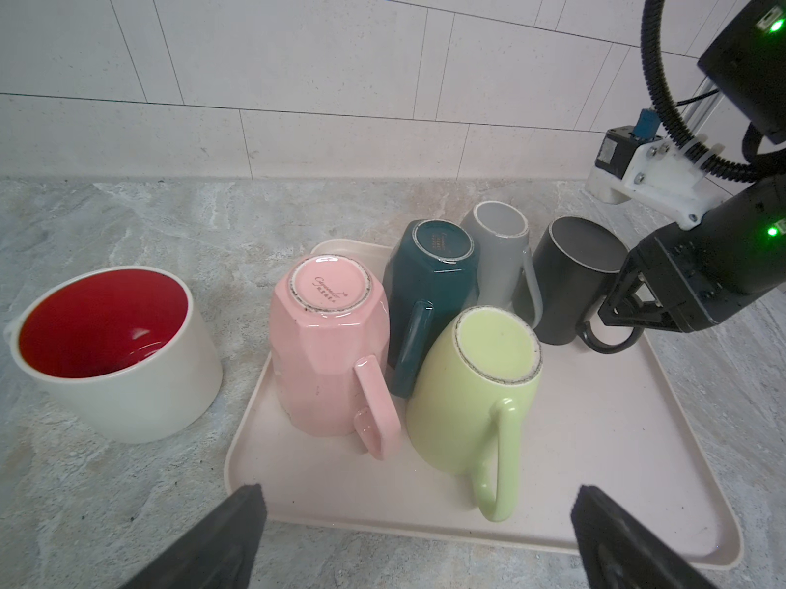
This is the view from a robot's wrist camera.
Prompt: Does moving the grey mug located at <494, 222> leftward, as the camera sees it, eat into the gap between it and the pink mug located at <327, 303>?
Response: yes

Prompt: To push the grey mug located at <494, 222> toward the gripper, which side of it should your hand go on, right or left, as seen from the camera?
Response: right

Prompt: If the pale pink tray located at <606, 430> gets towed away from the middle of the image, which side goes first, left or right?
Response: right

Prompt: If you cut out the pink mug located at <327, 303> and the light green mug located at <481, 369> and pasted them in a row reversing their left-to-right order, which would be leftmost, the pink mug located at <327, 303> or the light green mug located at <481, 369>?
Response: the light green mug

